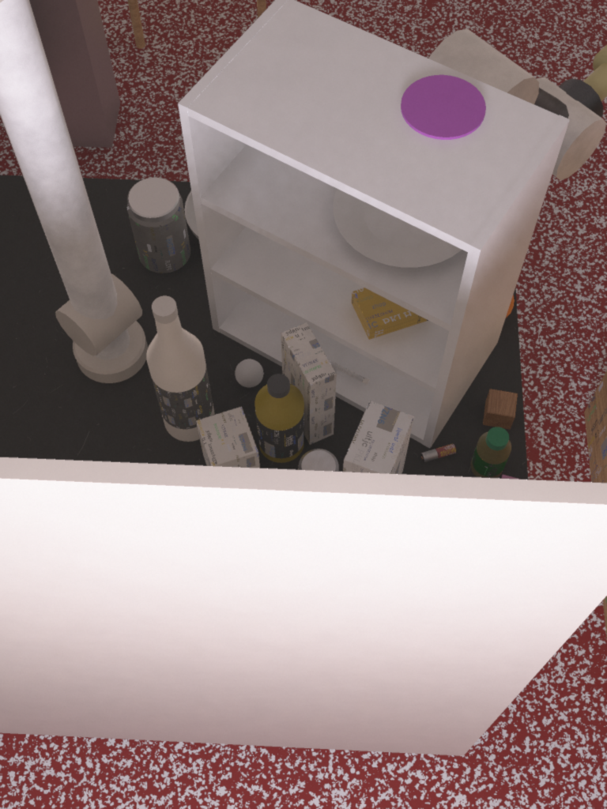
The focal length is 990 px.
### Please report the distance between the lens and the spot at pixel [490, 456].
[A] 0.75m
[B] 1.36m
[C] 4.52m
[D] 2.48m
[B] 1.36m

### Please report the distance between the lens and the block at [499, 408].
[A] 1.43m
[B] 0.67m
[A] 1.43m

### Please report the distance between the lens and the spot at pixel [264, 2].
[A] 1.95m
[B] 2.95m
[B] 2.95m

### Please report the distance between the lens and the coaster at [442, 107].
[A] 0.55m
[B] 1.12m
[B] 1.12m

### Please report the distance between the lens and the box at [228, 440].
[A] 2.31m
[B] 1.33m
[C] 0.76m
[B] 1.33m

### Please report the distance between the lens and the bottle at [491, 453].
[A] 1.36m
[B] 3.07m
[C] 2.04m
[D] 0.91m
[A] 1.36m

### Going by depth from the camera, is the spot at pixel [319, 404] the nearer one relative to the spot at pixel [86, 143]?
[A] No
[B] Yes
[B] Yes

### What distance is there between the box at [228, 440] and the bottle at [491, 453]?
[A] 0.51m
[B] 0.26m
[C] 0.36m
[C] 0.36m

